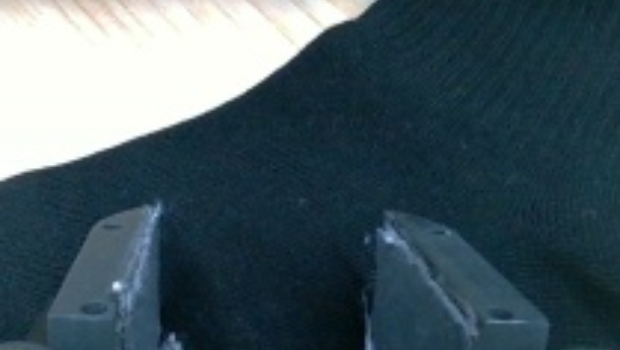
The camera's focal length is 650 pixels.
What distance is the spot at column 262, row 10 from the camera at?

It's roughly 0.159 m from the lens.

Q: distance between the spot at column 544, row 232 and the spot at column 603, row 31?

Best guess: 0.063 m.

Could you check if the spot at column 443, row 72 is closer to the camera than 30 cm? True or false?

true

